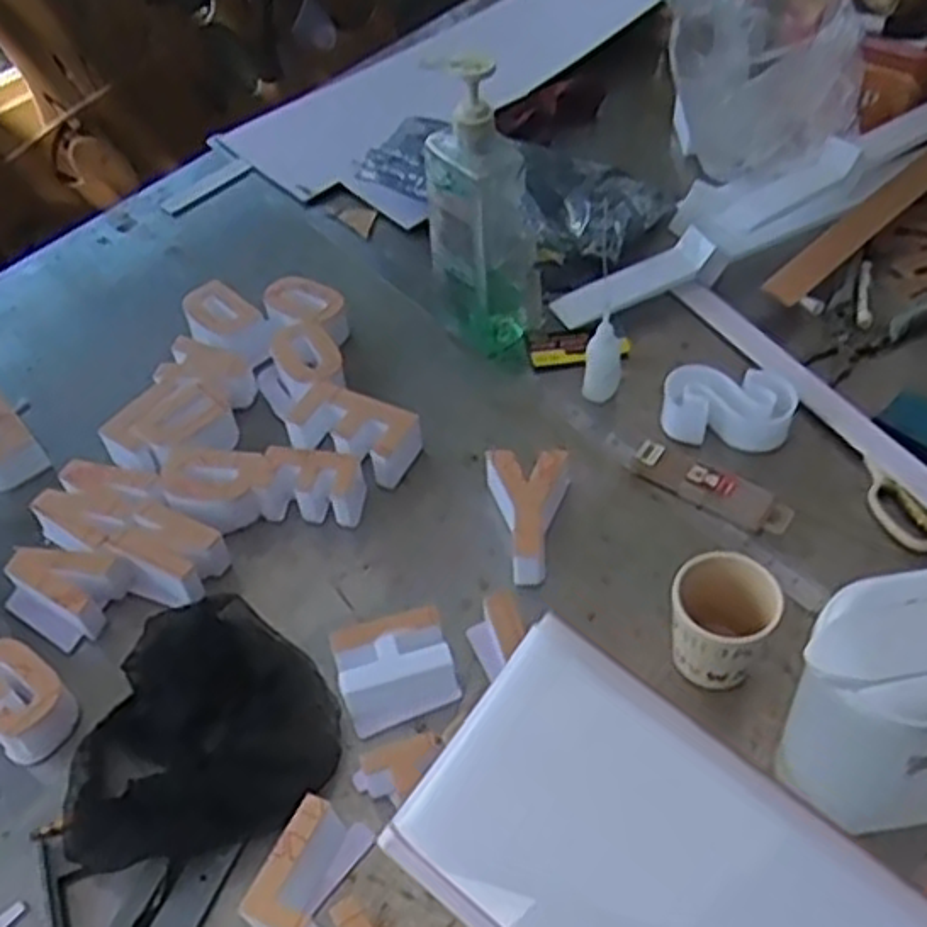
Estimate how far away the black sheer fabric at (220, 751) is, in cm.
72.6
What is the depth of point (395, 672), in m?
0.705
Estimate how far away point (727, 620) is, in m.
0.676
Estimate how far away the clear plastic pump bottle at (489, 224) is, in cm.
88.9
